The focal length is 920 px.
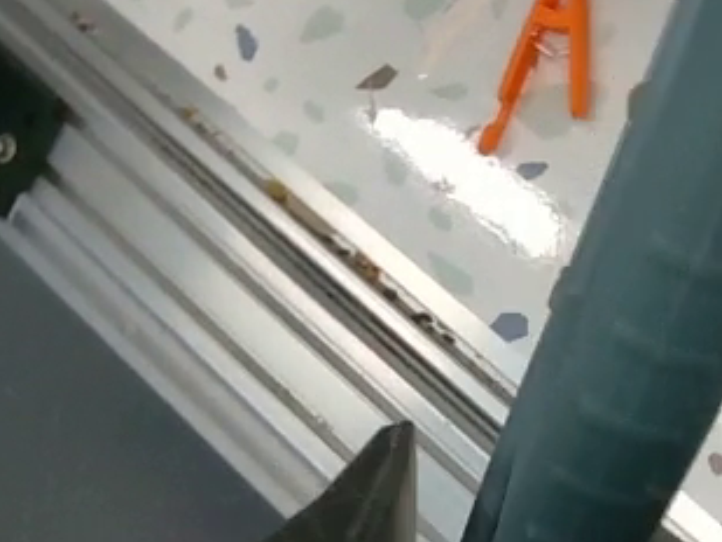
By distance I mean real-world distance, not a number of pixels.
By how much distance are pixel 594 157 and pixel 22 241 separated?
0.943 ft

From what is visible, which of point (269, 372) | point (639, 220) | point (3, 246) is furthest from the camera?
point (3, 246)

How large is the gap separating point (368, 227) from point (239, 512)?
0.475ft

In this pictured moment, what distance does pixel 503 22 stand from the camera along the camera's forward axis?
13.71 inches

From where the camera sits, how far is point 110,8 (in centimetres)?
44.2

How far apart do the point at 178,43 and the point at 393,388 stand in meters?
0.180

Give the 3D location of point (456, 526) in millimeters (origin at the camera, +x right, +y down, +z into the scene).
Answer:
(39, 105, 369)

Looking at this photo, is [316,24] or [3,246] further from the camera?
[3,246]

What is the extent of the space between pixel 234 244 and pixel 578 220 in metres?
0.155

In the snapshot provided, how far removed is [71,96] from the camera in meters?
0.455

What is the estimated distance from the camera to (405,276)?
1.234 ft

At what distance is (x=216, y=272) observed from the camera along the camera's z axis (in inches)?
16.52

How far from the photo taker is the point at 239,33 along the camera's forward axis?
1.337 feet

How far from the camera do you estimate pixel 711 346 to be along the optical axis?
64 mm

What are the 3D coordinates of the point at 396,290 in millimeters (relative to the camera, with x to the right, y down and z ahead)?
(15, 8, 379)

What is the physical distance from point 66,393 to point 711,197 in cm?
44.5

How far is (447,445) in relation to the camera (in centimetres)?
36.9

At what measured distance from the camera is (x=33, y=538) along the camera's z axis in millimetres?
485

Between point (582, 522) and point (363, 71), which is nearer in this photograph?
point (582, 522)

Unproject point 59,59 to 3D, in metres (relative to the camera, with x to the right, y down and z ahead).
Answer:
(-0.139, -0.098, 0.458)

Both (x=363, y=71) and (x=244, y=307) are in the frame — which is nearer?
(x=363, y=71)

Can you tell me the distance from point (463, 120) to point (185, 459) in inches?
7.99

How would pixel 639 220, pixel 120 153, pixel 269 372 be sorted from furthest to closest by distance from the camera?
pixel 120 153, pixel 269 372, pixel 639 220
